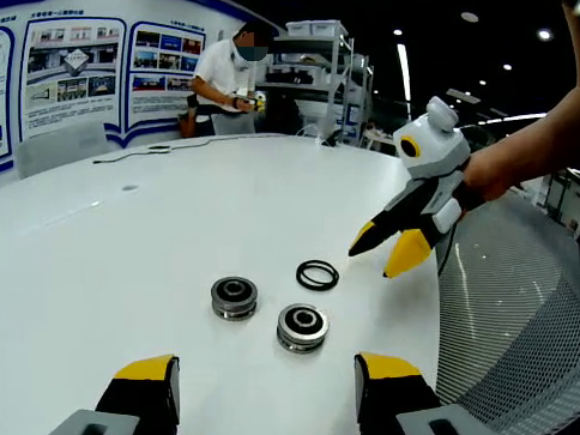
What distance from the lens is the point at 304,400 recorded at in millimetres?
142

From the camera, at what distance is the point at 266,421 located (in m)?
0.124

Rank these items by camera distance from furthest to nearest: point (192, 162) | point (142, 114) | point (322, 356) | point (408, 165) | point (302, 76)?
point (302, 76) > point (142, 114) > point (192, 162) > point (408, 165) > point (322, 356)

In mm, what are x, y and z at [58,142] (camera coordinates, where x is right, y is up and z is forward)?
(-891, 331, 651)

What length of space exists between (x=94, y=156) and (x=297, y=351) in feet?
3.715

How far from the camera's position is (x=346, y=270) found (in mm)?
302

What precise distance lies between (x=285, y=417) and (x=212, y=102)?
167.3 cm

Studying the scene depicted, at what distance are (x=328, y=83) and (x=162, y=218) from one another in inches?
102.38

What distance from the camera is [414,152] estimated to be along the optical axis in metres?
0.252

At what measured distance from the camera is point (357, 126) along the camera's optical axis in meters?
3.550

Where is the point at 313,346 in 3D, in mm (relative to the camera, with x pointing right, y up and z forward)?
(21, -102, 183)

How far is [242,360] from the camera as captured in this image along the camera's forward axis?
0.168 m

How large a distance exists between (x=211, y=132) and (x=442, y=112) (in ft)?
5.162

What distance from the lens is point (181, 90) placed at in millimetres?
2305

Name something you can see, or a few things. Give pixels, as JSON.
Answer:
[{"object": "person", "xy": [225, 79]}]

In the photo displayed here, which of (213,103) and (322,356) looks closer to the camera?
(322,356)

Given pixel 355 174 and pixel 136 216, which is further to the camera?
pixel 355 174

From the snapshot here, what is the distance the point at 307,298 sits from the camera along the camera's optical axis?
0.245m
